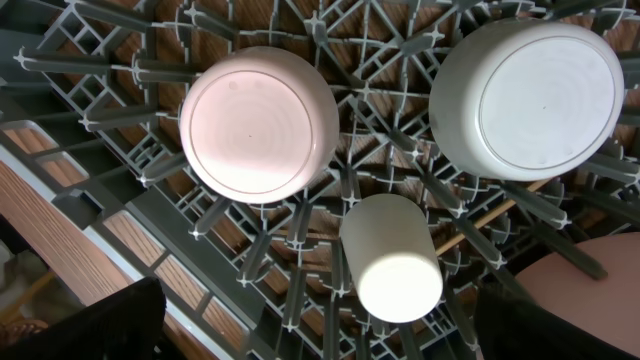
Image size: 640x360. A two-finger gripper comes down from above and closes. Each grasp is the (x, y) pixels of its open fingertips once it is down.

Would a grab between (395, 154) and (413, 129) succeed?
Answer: Yes

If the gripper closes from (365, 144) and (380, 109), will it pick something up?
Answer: No

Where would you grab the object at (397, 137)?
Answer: [[394, 157], [412, 124]]

